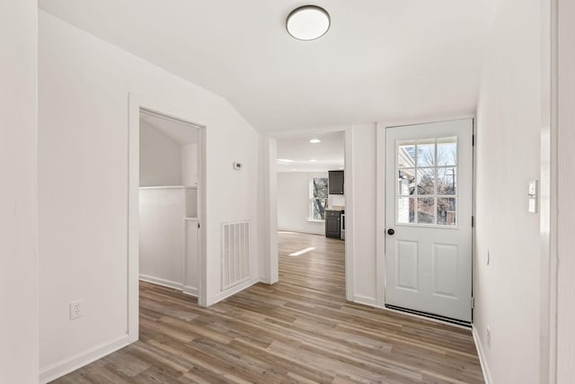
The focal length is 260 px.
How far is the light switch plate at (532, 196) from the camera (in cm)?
91.1
